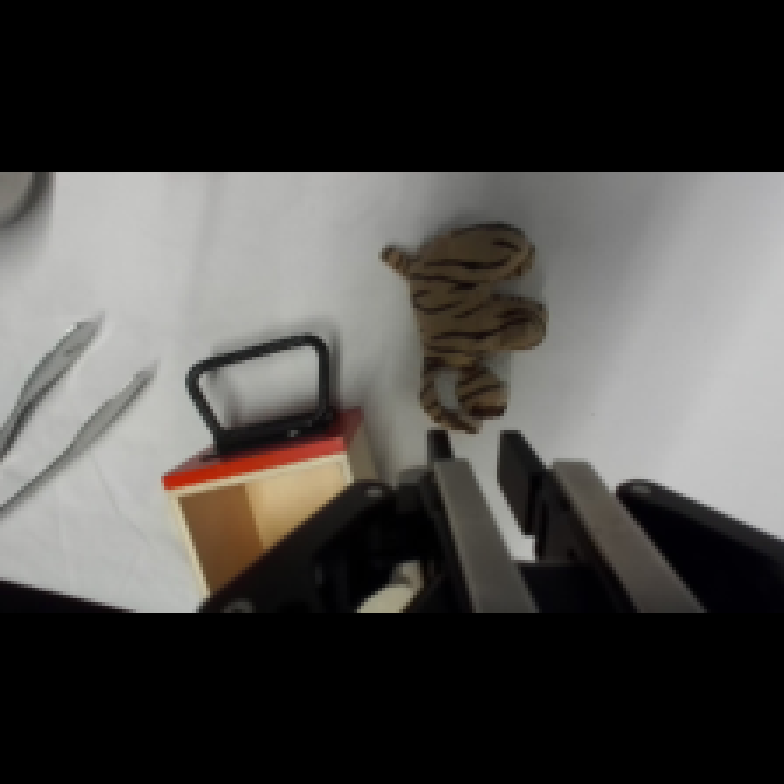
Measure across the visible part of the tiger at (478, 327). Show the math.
Physical span ≈ 11.8 cm
Edges: (451, 227), (501, 413)
Span in pixels = √((501 - 451)² + (413 - 227)²) = 193 px
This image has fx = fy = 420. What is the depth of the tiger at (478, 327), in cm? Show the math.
Distance = focal length · physical span / span in pixels = 420 · 11.8 / 193 = 25.7 cm
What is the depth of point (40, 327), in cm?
32.2
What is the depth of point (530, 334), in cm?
24.4
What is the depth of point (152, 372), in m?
0.33
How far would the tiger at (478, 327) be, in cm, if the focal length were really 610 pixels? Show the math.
Distance = focal length · physical span / span in pixels = 610 · 11.8 / 193 = 37.3 cm
